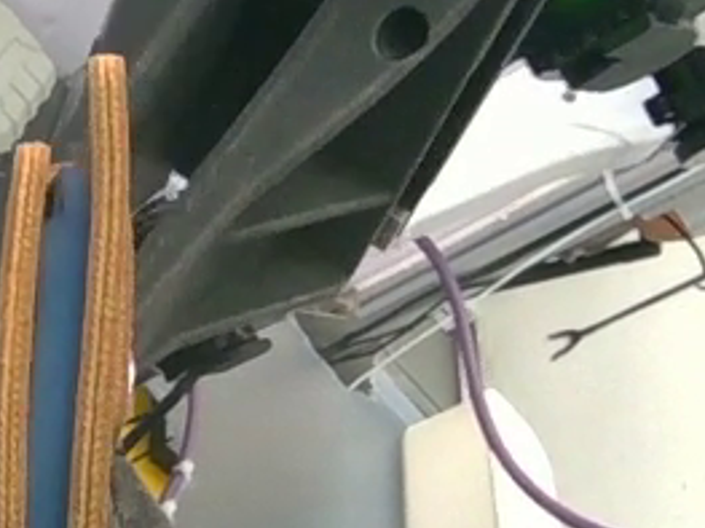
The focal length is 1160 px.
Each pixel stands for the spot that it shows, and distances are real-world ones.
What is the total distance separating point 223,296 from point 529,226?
69.9 centimetres

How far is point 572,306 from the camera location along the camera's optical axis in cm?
290.4

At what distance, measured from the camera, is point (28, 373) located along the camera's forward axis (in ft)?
0.329

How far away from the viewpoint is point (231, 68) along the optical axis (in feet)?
0.743

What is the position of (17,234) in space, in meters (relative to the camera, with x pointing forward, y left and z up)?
(0.104, 0.031, 0.003)

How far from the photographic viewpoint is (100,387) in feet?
0.329

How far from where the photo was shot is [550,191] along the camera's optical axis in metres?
0.874

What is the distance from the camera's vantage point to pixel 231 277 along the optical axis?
0.658 feet

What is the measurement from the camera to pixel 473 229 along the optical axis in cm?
90.0

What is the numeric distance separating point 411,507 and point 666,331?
1.926 meters

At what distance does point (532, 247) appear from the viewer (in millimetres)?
894

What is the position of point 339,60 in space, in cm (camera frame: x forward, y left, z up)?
(19.3, 0.3, 3.3)

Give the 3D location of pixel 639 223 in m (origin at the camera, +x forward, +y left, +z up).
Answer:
(0.876, -0.190, 0.026)

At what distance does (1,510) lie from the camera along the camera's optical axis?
10.3cm

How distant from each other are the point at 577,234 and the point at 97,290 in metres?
0.797

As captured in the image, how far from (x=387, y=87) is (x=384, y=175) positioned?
0.018 meters

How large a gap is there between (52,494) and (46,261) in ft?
0.070
